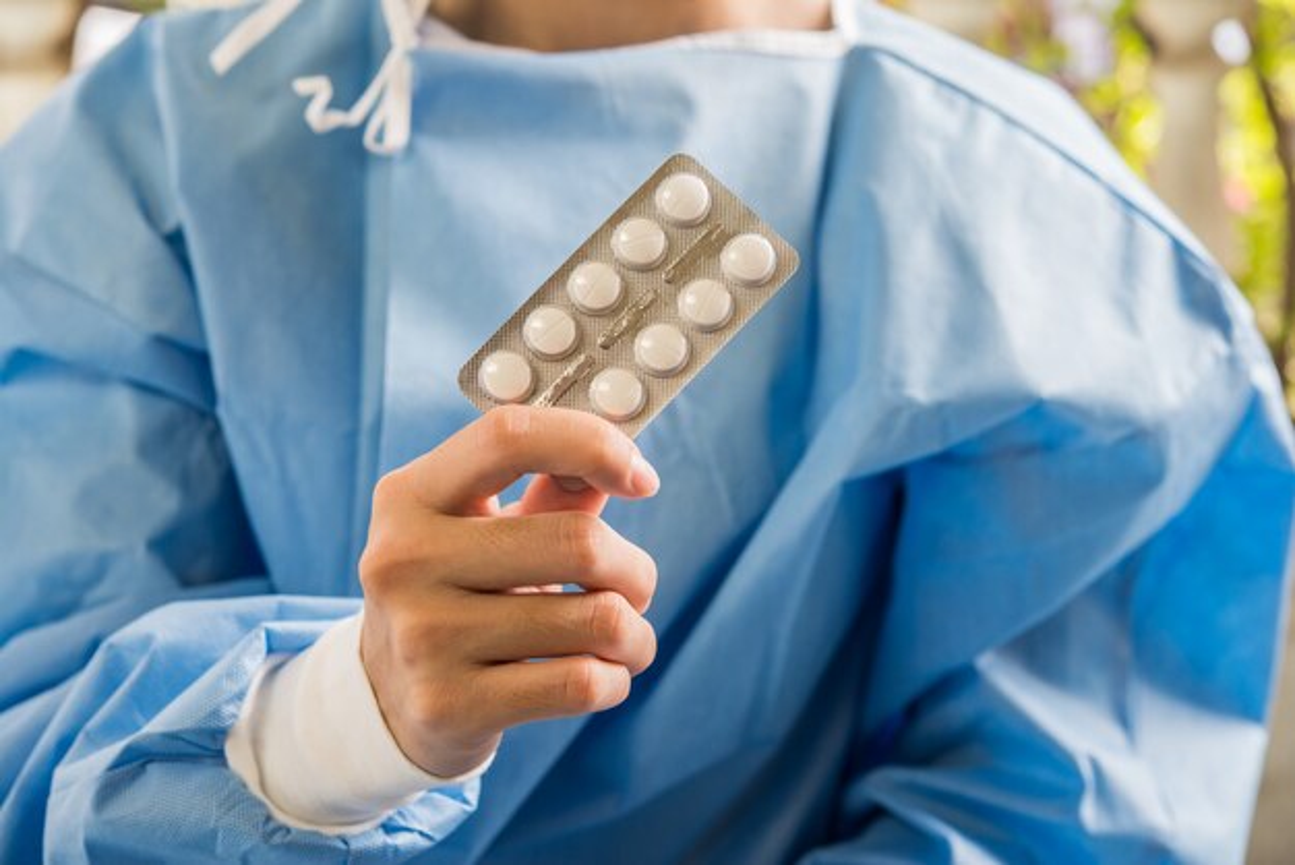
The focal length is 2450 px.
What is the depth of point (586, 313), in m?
0.599
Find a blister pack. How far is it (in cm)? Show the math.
Position in the image: (638, 305)
Opposite edges: (480, 408), (758, 218)
Span in pixels = √((758 - 480)² + (408 - 218)²) = 337 px
Physical span ≈ 8.2 cm
Distance = focal length × physical span / span in pixels = 2450 × 8.2 / 337 = 59.6 cm
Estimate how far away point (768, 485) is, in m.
0.748
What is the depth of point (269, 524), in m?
0.750
